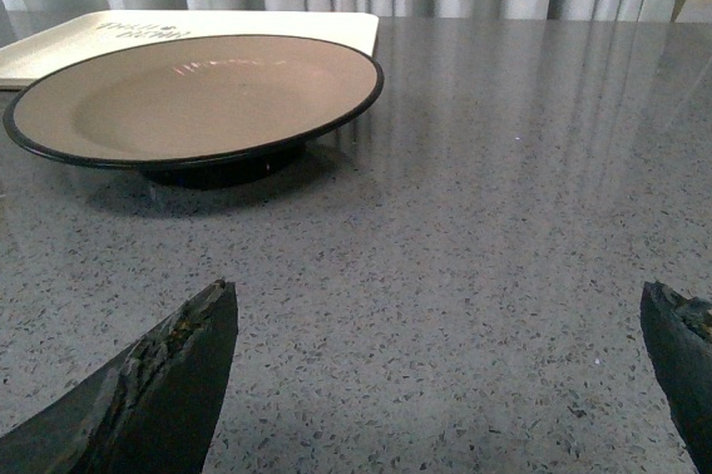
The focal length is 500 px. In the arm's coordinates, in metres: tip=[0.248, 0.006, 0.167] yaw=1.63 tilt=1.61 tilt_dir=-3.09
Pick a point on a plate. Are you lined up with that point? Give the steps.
Plate: pixel (192, 97)
Spot straight below the gripper: below the image
Error right in the image ≈ -0.160 m
Error up in the image ≈ 0.293 m
Image right, in the arm's axes = (cos(yaw), sin(yaw)) = (cos(1.63), sin(1.63)) = (-0.059, 0.998)
Image up, in the arm's axes = (-sin(yaw), cos(yaw)) = (-0.998, -0.059)
Move = error right * image right + error up * image up = -0.160 * (-0.059, 0.998) + 0.293 * (-0.998, -0.059) = (-0.283, -0.177) m
Goal = tip + move = (0.248, 0.006) + (-0.283, -0.177) = (-0.035, -0.171) m
Length of the move = sqrt((-0.283)^2 + (-0.177)^2) = 0.334 m
Lined up (within 0.02 m)? 0.334 >= 0.02, so no
